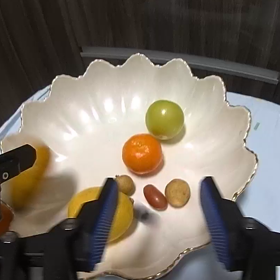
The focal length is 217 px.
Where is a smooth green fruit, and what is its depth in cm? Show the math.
Location: (164, 119)
Edge pixels: (164, 100), (164, 141)
Apparent span = 141 - 100 = 41 px
True span ~ 5.0 cm
Distance from the camera = focal length * true span / apparent span = 217 * 5.0 / 41 = 26.5 cm
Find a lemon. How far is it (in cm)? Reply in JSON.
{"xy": [123, 215], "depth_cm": 17.7}
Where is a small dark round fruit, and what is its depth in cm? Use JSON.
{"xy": [144, 214], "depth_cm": 21.4}
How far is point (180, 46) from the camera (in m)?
0.512
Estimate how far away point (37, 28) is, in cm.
61.0
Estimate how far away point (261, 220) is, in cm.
19.9
